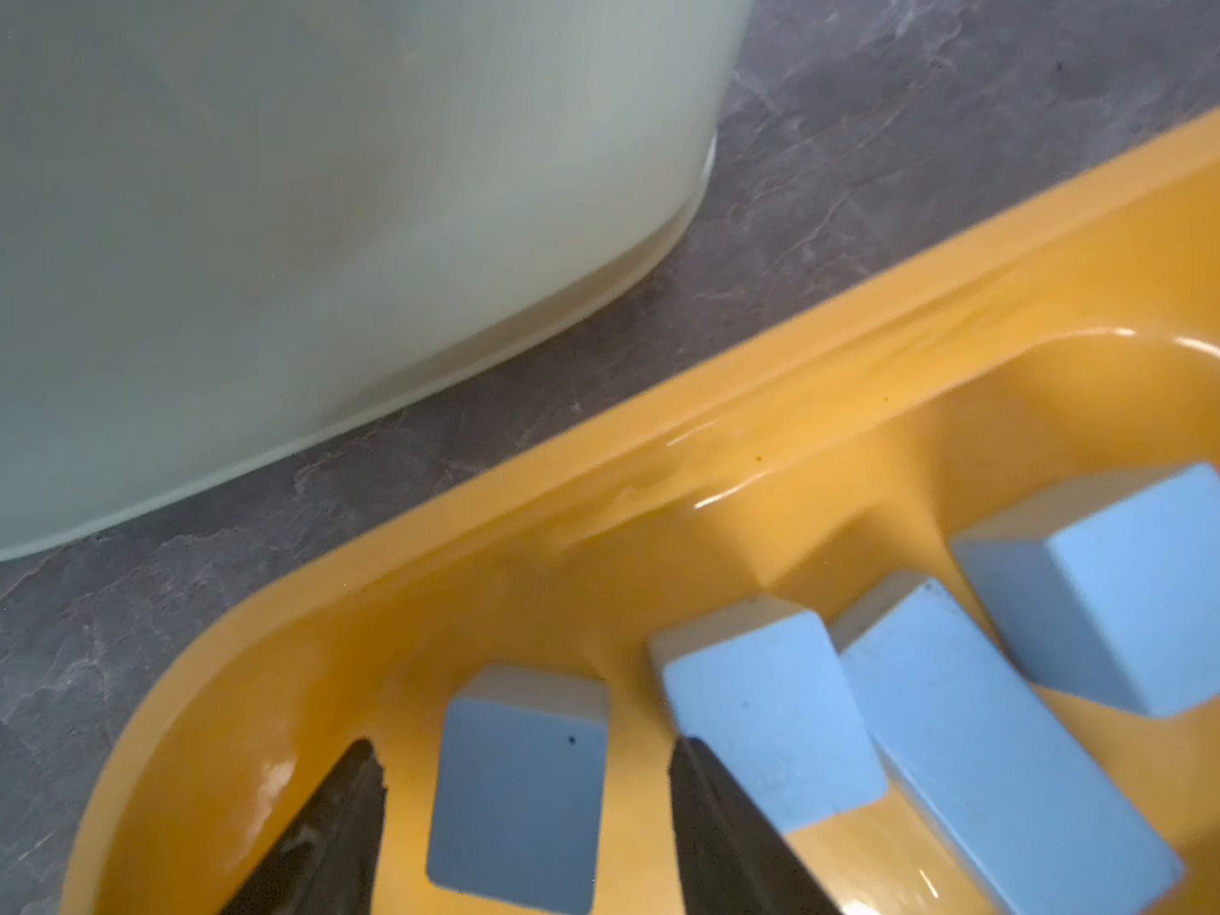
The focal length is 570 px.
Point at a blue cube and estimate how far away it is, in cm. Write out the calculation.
Location: (518, 799)
Endpoints: (438, 779), (602, 798)
Span in the image = sqrt((602 - 438)^2 + (798 - 779)^2) = 165 px
True span ≈ 2.9 cm
Depth = focal length * true span / span in the image = 570 * 2.9 / 165 = 10.0 cm
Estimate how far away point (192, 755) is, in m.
0.082
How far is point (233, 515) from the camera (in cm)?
14.8
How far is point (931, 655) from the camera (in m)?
0.107
